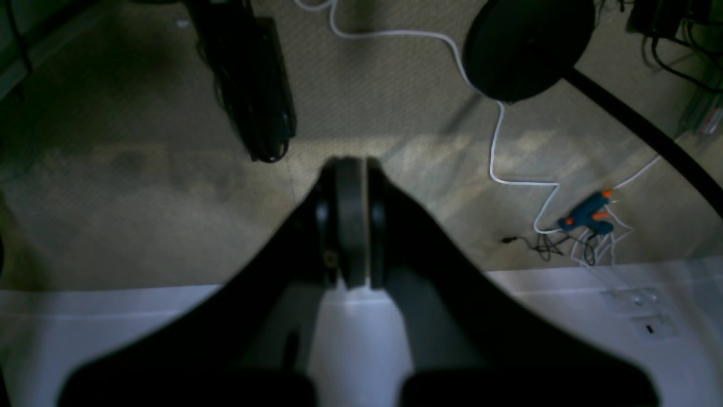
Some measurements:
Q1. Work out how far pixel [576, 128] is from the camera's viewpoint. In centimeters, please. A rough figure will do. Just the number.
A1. 41

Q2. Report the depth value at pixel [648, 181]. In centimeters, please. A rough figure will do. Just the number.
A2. 49

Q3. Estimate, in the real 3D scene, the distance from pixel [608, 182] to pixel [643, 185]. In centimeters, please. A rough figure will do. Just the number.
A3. 7

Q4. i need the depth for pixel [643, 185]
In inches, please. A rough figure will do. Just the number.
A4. 19

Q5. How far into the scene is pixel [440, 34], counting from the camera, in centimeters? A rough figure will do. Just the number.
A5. 31

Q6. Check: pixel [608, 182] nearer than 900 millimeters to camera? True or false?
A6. true

